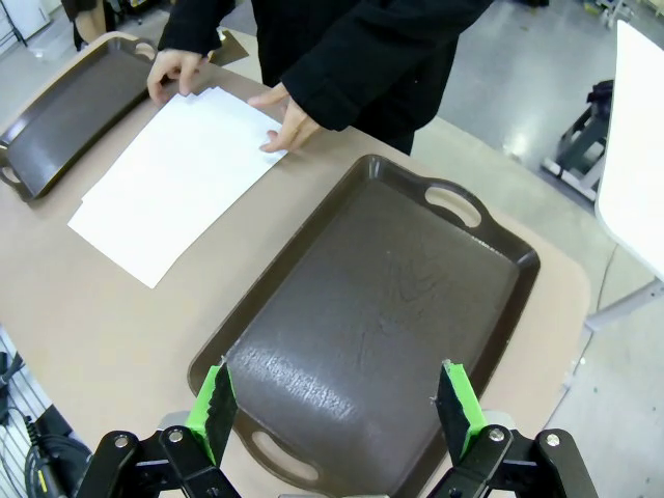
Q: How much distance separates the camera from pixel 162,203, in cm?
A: 50.0 cm
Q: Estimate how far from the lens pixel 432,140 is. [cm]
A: 169.6 cm
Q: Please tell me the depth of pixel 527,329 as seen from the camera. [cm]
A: 43.8 cm
